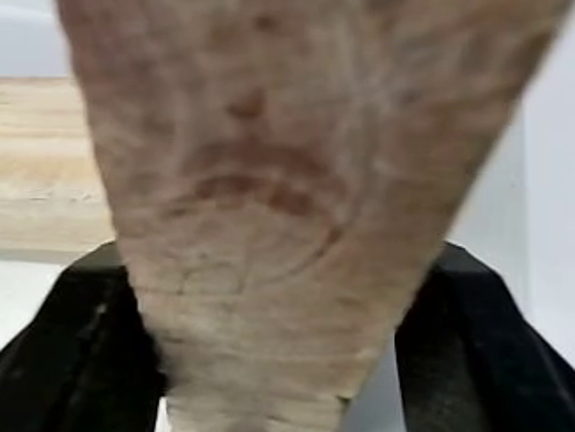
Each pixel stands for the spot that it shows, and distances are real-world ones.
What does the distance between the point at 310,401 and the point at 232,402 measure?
12mm

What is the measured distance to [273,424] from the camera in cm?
8.0

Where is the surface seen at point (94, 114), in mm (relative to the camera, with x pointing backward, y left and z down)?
(-49, 18, -9)

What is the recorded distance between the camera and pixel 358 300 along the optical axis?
0.057 m

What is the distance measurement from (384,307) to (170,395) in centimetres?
4.0

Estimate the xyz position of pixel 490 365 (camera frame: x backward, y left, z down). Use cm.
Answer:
(-6.0, -2.3, 1.7)

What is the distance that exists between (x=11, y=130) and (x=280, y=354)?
0.299ft

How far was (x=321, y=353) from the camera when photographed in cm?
6.4

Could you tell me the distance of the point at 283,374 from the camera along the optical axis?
6.9 cm

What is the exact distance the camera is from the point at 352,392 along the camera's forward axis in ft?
0.226

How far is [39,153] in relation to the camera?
118mm

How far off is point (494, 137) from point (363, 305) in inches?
0.88

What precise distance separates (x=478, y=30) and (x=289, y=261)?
28mm

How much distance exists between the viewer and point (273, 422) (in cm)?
8.0

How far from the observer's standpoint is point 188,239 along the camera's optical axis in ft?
0.184

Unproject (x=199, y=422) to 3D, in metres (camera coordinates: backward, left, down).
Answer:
(-0.086, 0.014, 0.032)

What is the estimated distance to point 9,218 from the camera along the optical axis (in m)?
0.117
